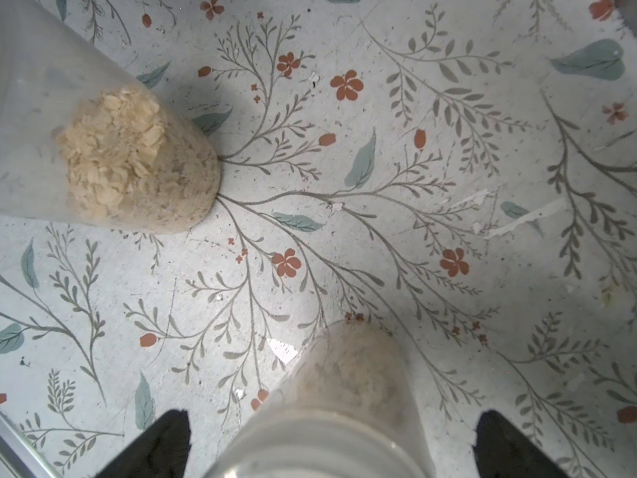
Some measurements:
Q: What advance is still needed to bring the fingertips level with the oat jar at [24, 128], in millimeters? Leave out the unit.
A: 32
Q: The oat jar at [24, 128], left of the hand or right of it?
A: left
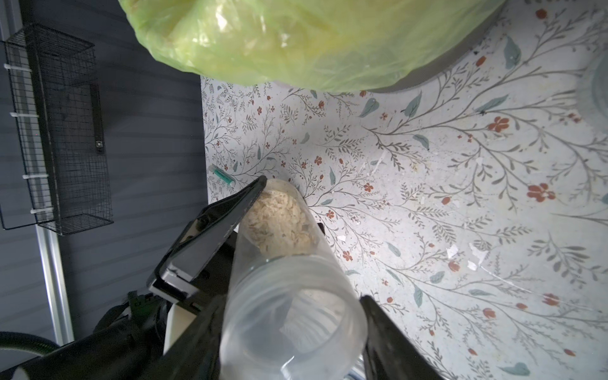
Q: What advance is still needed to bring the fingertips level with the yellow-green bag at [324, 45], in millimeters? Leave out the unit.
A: 43
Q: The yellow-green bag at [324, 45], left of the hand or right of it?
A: right
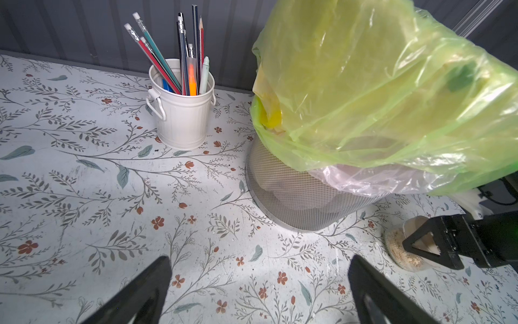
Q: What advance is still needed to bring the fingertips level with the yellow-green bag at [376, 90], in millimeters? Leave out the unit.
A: 55
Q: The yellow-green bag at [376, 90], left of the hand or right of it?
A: right
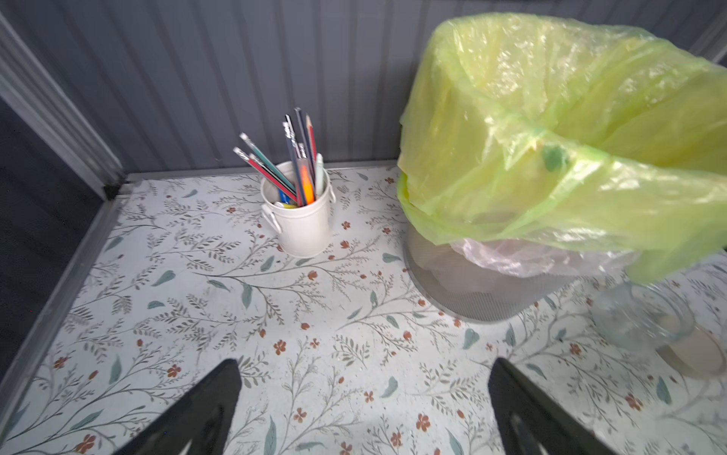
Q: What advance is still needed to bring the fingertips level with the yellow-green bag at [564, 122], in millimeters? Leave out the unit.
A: 276
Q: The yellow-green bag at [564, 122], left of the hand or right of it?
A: right
